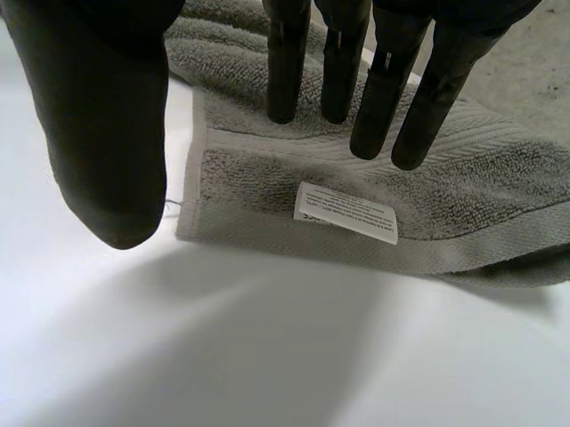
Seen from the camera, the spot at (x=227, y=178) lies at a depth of 17.5 centimeters.
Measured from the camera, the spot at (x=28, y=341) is 12.3 centimeters away.
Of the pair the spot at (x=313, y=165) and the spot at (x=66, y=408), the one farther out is the spot at (x=313, y=165).
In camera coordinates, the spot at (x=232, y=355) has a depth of 13.4 centimeters.
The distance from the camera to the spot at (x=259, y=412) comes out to 12.4 centimeters.
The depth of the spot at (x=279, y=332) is 14.4 centimeters.
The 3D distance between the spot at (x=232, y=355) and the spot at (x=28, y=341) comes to 7.2 centimeters.
